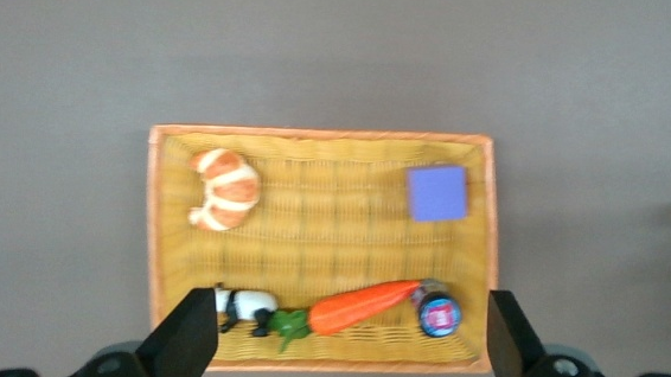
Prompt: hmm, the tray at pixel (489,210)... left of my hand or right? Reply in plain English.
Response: For alignment with the tray at pixel (489,210), the direction of travel is right.

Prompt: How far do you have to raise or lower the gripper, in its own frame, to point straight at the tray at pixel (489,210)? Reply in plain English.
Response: For the arm to point straight at the tray at pixel (489,210), its up/down shift in the gripper's frame is 4.9 centimetres down.

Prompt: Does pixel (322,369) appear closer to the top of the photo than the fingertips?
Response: No.

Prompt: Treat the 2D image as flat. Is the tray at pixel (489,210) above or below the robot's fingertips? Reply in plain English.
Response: In the 2D image, the tray at pixel (489,210) is above the robot's fingertips.

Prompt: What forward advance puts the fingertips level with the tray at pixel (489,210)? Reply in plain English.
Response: The remaining forward travel before the fingers are even with the tray at pixel (489,210) is 37.3 centimetres.

